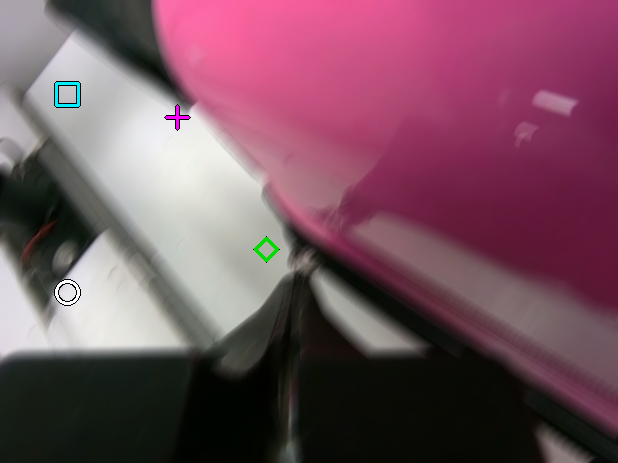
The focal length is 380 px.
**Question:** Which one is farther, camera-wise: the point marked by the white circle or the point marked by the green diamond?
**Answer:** The point marked by the white circle.

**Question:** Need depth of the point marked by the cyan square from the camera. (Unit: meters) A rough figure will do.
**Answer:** ~0.52 m.

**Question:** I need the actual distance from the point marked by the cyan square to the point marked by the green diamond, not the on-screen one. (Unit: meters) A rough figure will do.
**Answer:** ~0.42 m.

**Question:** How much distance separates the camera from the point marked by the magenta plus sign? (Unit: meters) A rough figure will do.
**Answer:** ~0.41 m.

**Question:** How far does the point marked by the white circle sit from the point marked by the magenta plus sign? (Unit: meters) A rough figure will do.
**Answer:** ~0.22 m.

